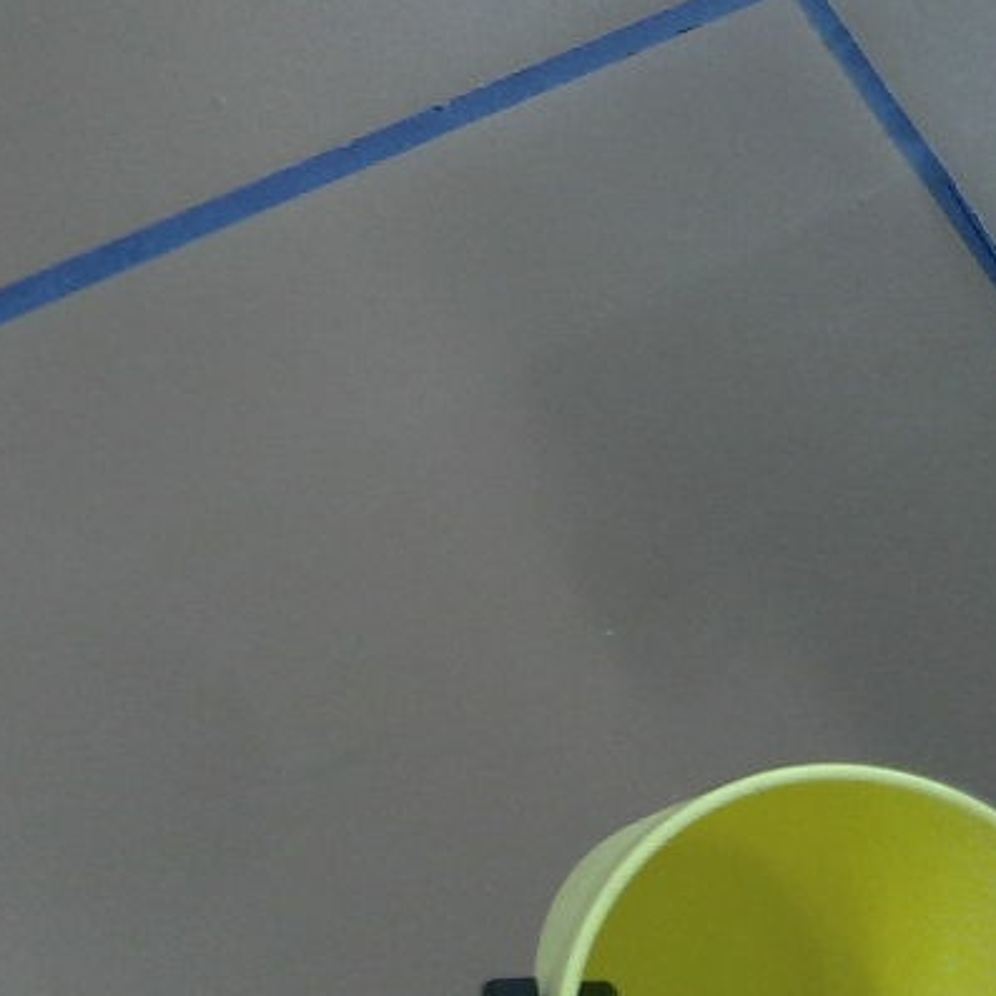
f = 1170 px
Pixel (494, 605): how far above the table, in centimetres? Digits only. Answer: 0.0
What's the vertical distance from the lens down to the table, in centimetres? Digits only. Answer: 31.6
